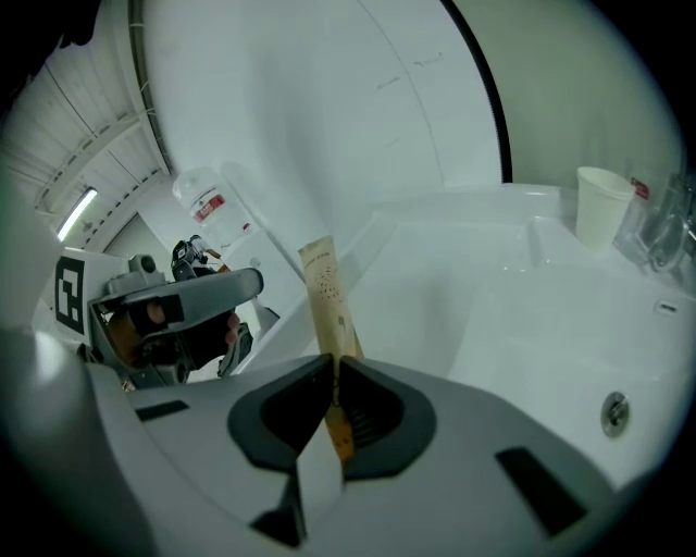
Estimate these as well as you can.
- measured depth of the spot at pixel 405,308 (inches): 7.2
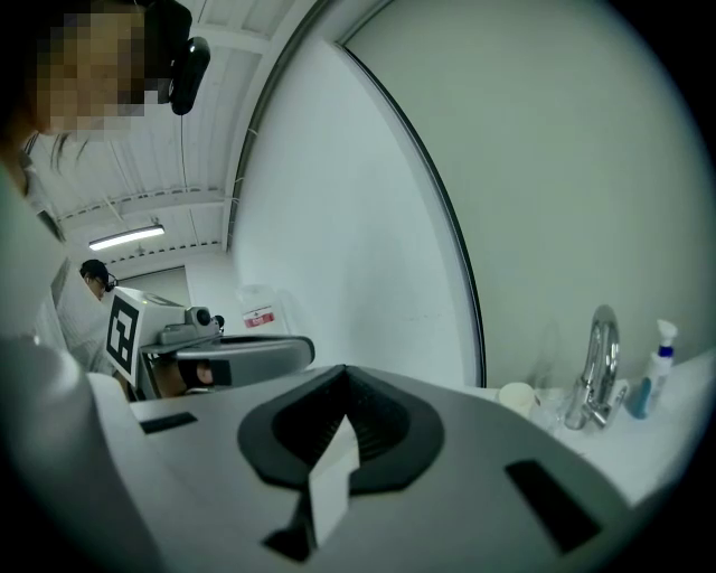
- measured depth of the spot at pixel 220,181 (inches): 62.4
